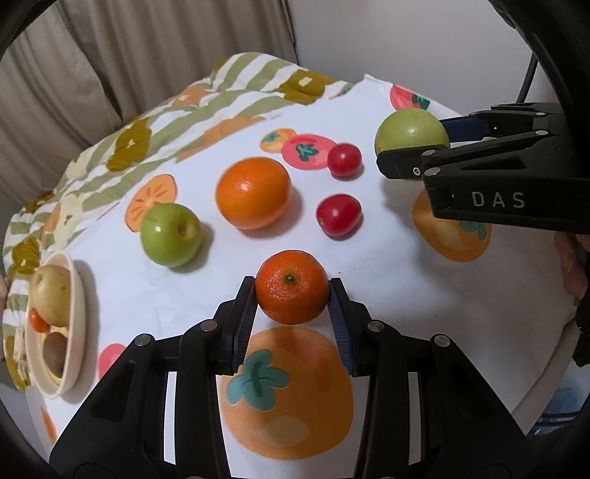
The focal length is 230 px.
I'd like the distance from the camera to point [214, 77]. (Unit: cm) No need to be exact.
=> Around 87cm
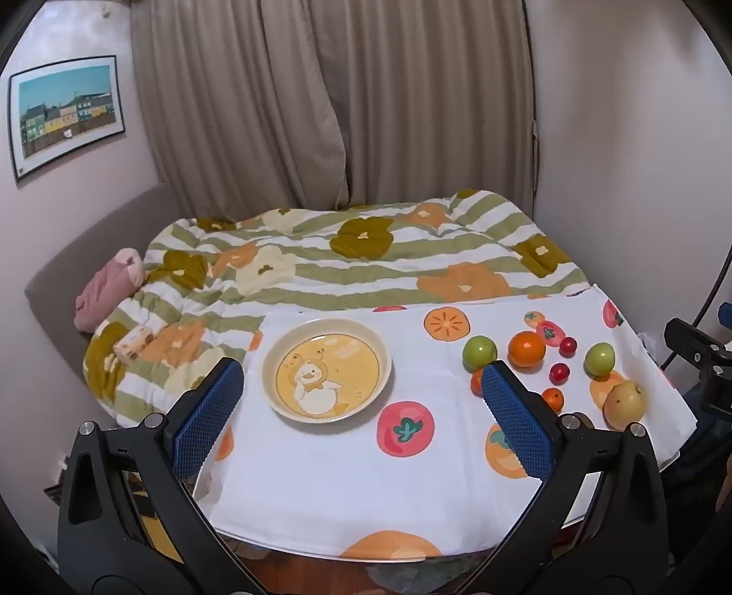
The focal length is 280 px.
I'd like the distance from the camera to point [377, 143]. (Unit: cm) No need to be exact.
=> Around 128cm
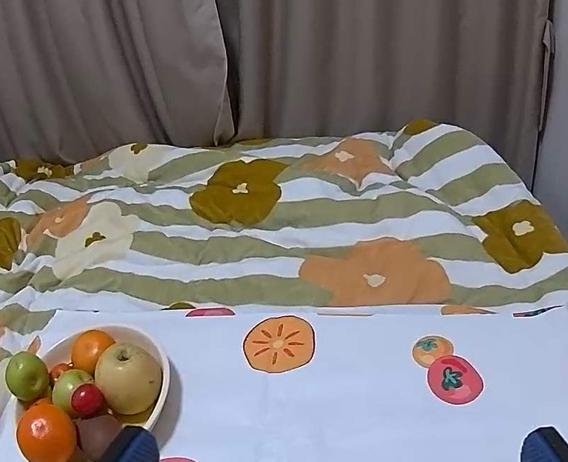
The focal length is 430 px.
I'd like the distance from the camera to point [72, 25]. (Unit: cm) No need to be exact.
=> Around 125cm
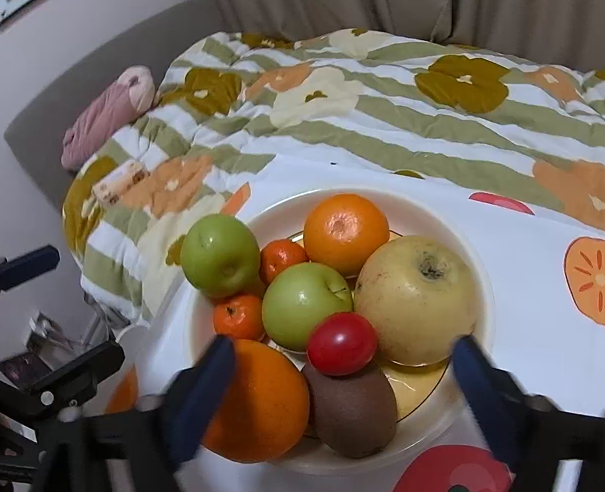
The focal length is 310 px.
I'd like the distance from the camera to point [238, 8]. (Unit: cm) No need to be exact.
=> Around 113cm
